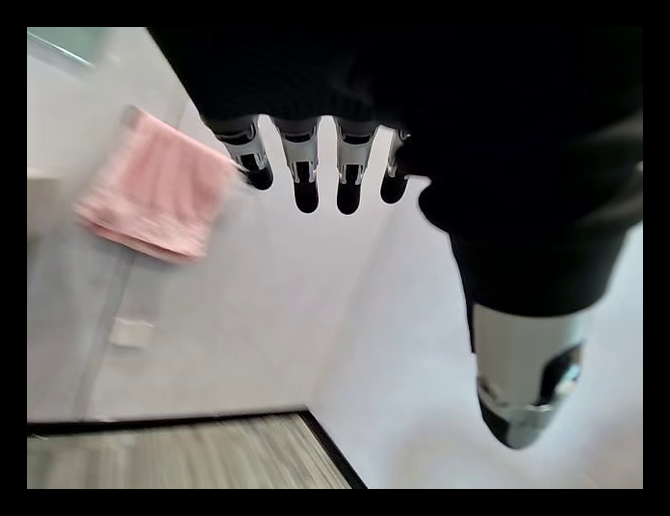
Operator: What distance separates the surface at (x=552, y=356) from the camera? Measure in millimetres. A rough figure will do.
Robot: 83
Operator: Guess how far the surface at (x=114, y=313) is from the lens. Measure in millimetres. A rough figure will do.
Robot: 744
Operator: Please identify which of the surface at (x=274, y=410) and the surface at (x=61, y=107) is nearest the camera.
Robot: surface at (x=61, y=107)
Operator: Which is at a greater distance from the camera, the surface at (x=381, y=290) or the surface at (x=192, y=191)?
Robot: surface at (x=381, y=290)
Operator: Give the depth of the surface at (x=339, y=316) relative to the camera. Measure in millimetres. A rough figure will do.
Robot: 1132
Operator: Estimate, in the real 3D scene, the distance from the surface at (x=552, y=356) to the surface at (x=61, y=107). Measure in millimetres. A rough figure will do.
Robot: 888
